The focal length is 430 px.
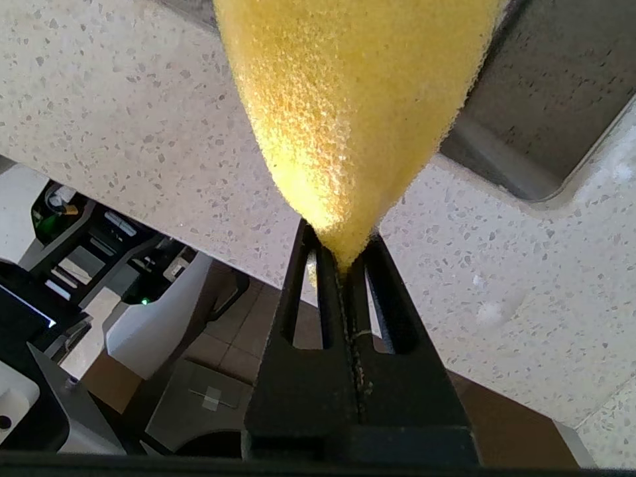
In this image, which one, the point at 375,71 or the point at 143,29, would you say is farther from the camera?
the point at 143,29

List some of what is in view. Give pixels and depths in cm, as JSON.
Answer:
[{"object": "sponge", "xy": [354, 99], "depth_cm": 8.8}]

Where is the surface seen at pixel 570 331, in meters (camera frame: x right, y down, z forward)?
(0.139, 0.051, 0.241)

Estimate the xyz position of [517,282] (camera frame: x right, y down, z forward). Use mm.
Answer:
(106, 23, 231)

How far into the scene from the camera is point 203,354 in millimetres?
1195

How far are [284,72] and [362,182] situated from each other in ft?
0.096

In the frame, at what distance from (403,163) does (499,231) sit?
14.3 cm

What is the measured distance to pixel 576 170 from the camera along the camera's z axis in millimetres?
220

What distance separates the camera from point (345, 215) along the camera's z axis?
0.335ft

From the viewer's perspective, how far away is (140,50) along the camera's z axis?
19.0 centimetres

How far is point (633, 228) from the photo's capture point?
0.217 metres

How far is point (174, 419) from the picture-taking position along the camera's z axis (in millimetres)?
1100

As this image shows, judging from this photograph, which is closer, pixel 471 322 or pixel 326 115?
pixel 326 115

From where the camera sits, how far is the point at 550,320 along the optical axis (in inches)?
9.42

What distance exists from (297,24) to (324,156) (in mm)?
27

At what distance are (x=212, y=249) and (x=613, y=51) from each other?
0.240 meters

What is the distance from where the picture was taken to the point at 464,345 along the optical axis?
9.75 inches

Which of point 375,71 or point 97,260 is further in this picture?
point 97,260
